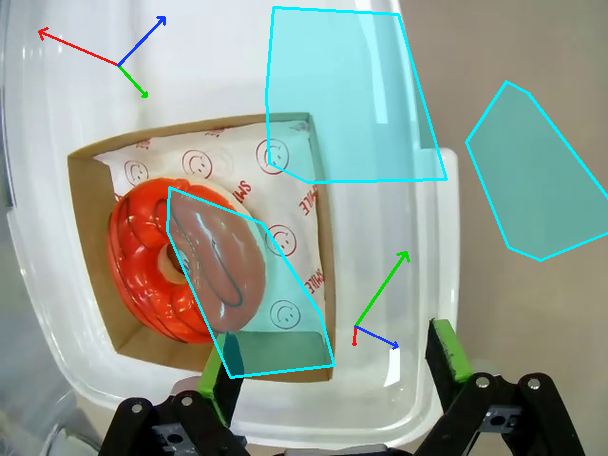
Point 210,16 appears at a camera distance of 154 millimetres.
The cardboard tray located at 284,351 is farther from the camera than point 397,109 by 36 millimetres.
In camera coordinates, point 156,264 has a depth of 169 millimetres.
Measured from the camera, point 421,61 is 150 millimetres away.
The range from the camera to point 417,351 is 171 millimetres.
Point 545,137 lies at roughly 146 millimetres from the camera.
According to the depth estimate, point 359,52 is 148 millimetres from the camera.
